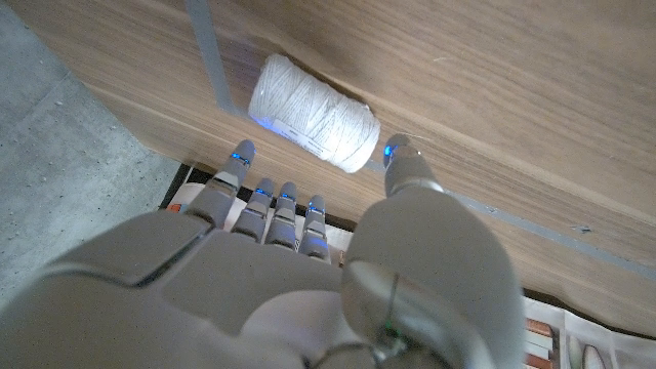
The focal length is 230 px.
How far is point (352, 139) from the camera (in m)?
0.177
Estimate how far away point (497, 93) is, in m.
0.154
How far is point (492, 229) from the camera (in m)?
0.313
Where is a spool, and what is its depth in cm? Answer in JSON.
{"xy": [326, 122], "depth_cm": 17.0}
